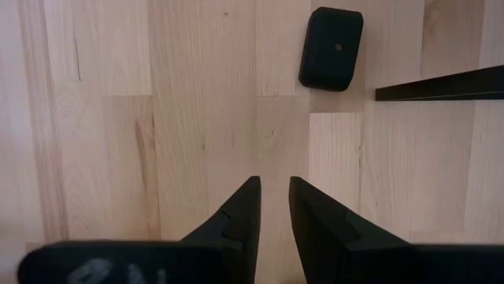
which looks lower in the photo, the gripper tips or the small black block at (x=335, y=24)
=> The gripper tips are lower in the photo.
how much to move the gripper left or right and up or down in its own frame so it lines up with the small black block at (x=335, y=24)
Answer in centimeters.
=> To line the gripper up with the small black block at (x=335, y=24) in its own frame, it should move 5.5 centimetres to the right and 7.3 centimetres up.
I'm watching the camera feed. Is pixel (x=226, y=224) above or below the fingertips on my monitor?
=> In the image, pixel (x=226, y=224) is below the fingertips.
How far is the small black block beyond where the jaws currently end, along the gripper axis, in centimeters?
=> Ignoring sideways offset, the small black block is ahead of the fingertips along the gripper's pointing direction by 12.0 centimetres.
